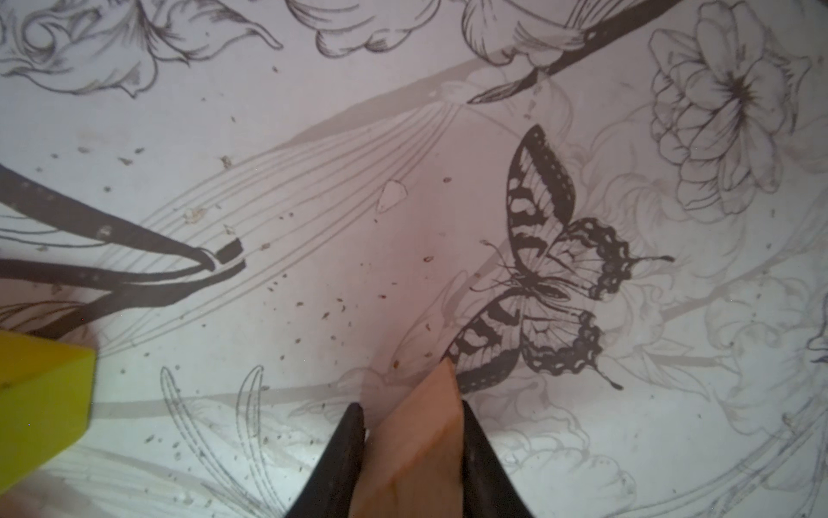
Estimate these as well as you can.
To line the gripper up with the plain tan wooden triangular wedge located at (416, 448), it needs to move 0.002 metres to the right.
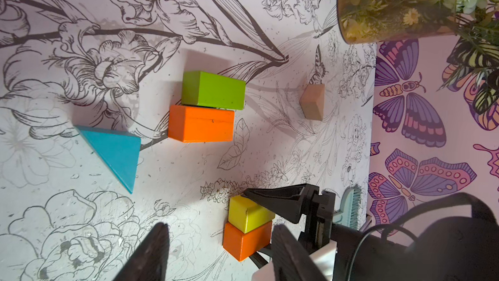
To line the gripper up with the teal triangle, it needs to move 0.076 metres to the left.
